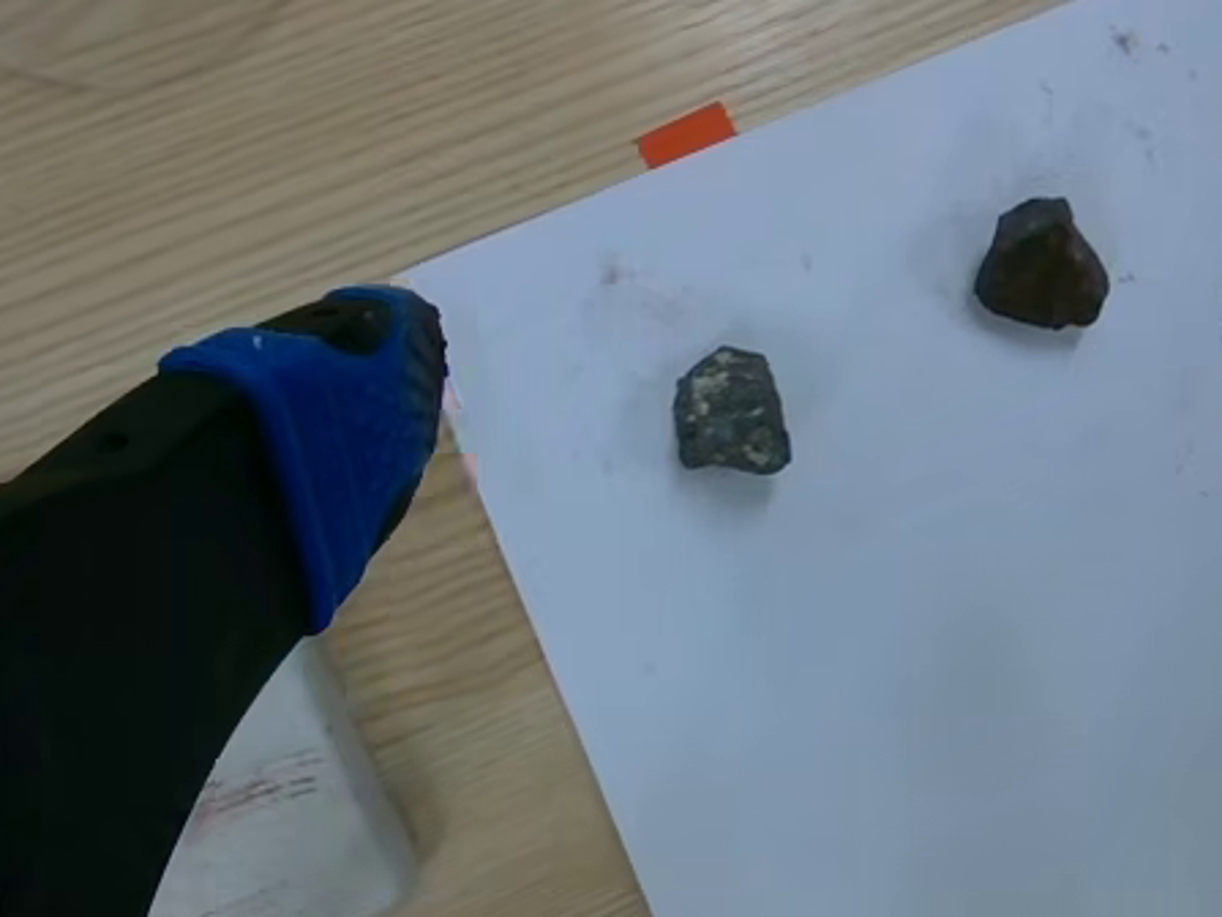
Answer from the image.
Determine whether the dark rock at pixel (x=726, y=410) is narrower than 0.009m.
No.
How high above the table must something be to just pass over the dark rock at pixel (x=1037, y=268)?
0.021m.
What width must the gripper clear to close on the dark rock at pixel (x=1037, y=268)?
0.026m.
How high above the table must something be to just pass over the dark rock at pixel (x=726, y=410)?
0.020m.
